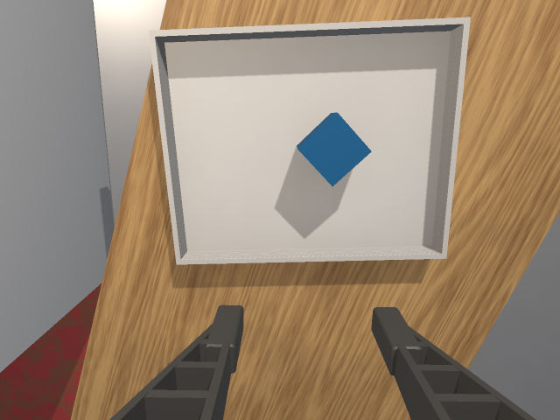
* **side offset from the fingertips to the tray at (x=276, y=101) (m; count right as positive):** -0.014
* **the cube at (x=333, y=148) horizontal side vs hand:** right
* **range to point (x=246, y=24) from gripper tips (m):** 0.231
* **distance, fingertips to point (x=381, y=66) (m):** 0.217
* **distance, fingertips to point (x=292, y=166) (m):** 0.181
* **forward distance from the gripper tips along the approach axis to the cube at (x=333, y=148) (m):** 0.141
